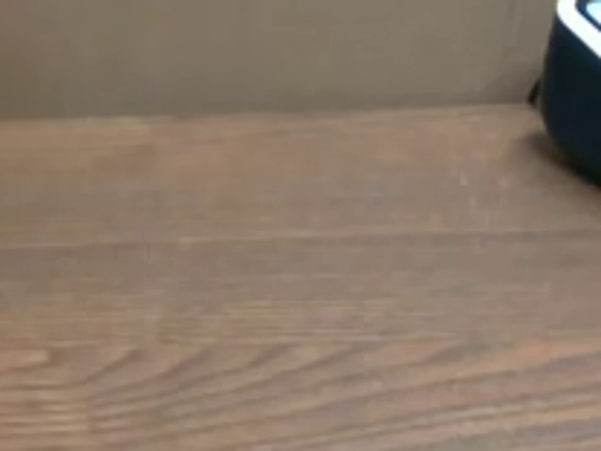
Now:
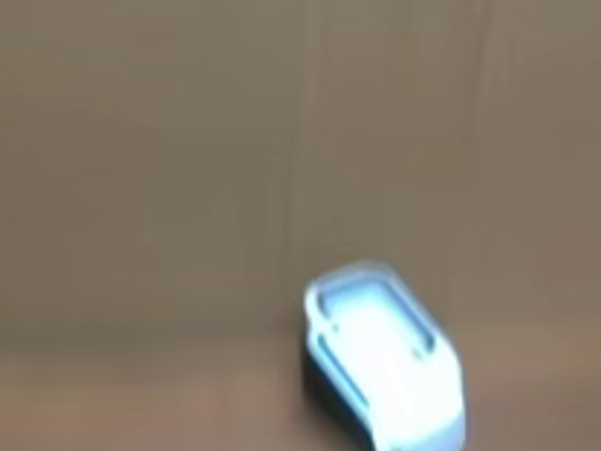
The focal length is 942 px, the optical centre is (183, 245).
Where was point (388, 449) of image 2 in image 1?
out of view
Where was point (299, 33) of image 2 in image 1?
out of view
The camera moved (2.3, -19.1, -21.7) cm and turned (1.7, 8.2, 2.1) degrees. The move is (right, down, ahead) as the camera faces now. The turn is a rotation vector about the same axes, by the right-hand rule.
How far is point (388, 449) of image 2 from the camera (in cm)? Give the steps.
In image 1: out of view, so can't triangulate
Depth by eye ≈ 69.1 cm
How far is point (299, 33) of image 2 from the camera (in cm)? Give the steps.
In image 1: out of view, so can't triangulate
Depth by eye ≈ 71.3 cm
